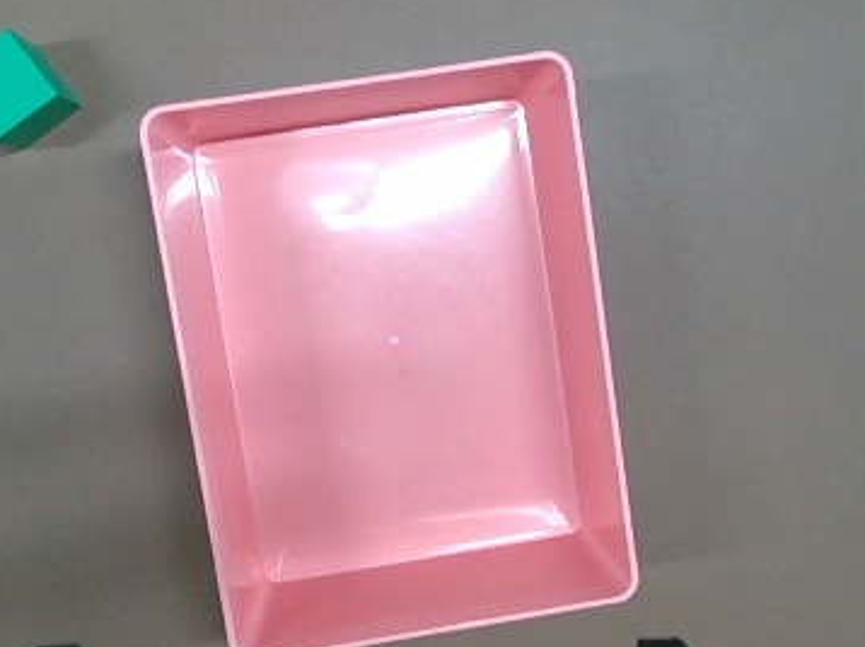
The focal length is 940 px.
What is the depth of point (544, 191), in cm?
60.2
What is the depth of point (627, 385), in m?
0.639
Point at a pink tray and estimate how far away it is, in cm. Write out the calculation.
Pixel: (590, 334)
Edges: (352, 81), (431, 633)
Size in pixels = sqrt((431 - 352)**2 + (633 - 81)**2) = 558 px
Actual size ~ 32.4 cm
Depth = focal length * actual size / size in pixels = 940 * 32.4 / 558 = 54.6 cm
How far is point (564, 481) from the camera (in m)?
0.643
